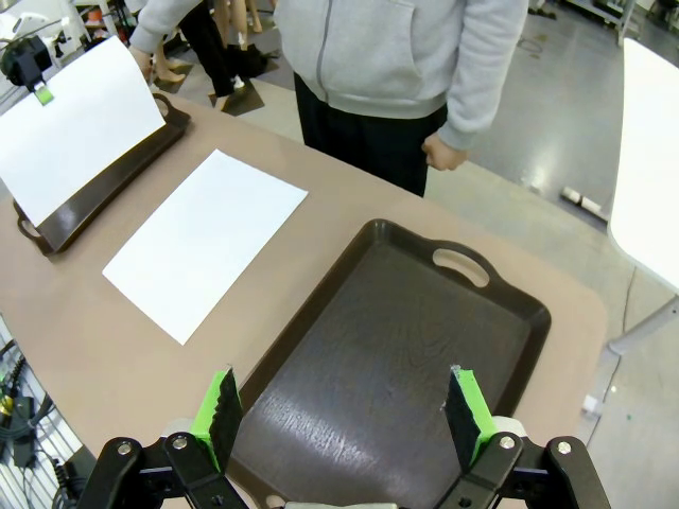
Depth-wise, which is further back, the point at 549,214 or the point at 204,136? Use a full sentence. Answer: Of the point at 549,214 and the point at 204,136, the more distant from the viewpoint is the point at 549,214.
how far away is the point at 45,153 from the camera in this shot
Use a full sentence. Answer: From the lens, the point at 45,153 is about 45.4 centimetres away.
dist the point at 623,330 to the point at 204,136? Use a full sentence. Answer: The segment joining the point at 623,330 and the point at 204,136 has a length of 175.4 centimetres.
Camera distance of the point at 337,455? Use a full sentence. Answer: The camera's distance to the point at 337,455 comes out to 40.3 centimetres.
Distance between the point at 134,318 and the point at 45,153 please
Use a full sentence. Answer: Taking depth into account, the point at 134,318 and the point at 45,153 are 30.6 centimetres apart.
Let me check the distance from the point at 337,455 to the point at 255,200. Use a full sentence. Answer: The distance separating the point at 337,455 and the point at 255,200 is roughly 39.4 centimetres.
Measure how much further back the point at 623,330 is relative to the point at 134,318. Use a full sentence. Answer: The depth gap between the point at 134,318 and the farther point at 623,330 is 86.8 centimetres.
